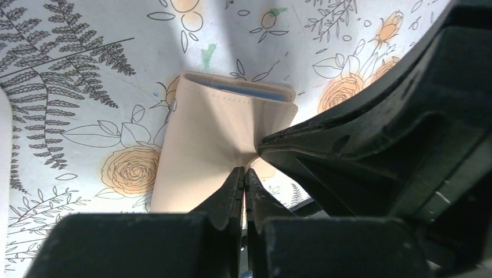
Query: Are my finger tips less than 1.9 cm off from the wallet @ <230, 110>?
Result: no
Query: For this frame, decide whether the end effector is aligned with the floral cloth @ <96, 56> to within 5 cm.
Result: no
